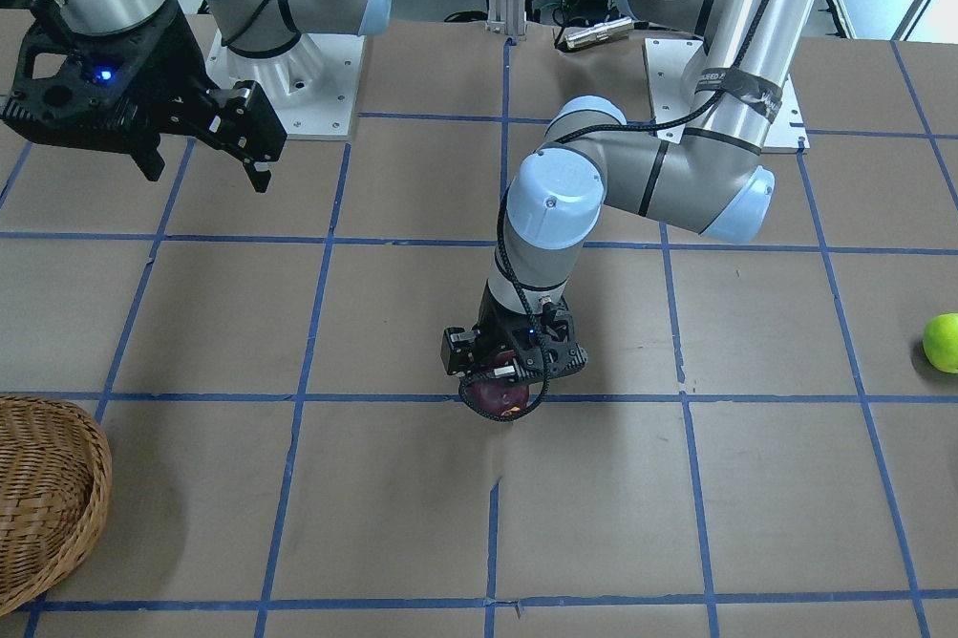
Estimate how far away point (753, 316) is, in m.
0.932
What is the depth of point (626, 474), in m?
0.811
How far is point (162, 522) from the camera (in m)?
0.763
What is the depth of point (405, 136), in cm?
106.1
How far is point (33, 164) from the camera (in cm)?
100.0
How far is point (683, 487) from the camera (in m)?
0.805
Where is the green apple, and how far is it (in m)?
(957, 344), 0.846 m
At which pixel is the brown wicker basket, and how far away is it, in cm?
(25, 480), 75.7 cm
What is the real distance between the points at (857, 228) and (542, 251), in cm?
65.5
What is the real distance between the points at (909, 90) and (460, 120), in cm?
78.6
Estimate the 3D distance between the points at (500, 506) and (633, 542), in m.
0.160
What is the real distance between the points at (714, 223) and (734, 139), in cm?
7.7
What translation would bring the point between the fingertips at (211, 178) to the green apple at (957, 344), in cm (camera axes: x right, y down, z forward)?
80.6, 16.1, 27.7
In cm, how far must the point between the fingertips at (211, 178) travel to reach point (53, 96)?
17.7
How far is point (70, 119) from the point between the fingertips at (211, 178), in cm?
18.2
